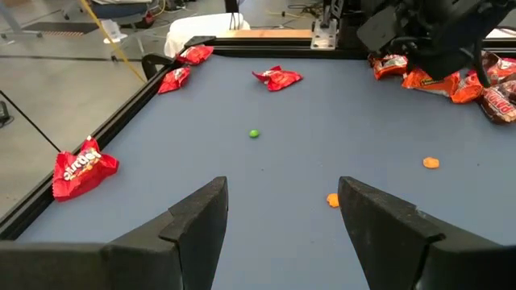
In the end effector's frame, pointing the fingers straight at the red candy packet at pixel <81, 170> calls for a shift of 23cm left and 8cm down.
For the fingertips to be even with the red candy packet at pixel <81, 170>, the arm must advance 20cm.
